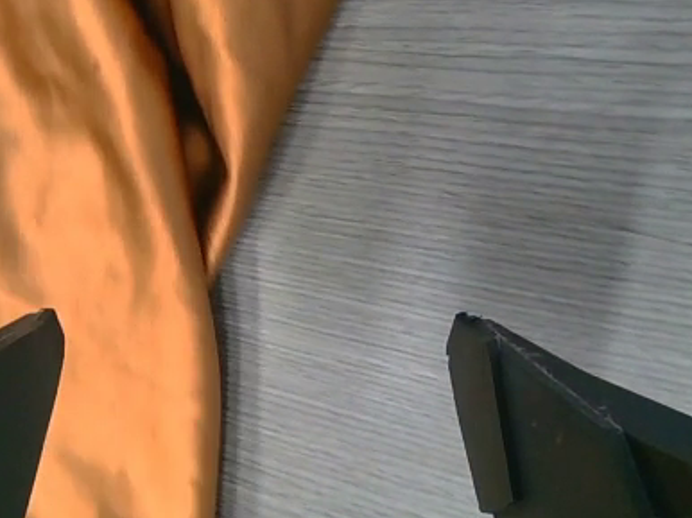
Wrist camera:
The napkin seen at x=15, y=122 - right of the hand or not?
no
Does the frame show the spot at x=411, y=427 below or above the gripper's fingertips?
The spot at x=411, y=427 appears below the gripper's fingertips in the frame.
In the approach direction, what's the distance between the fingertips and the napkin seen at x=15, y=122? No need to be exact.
About 5 inches, forward only.
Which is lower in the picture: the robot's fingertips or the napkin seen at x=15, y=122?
The robot's fingertips are lower in the picture.
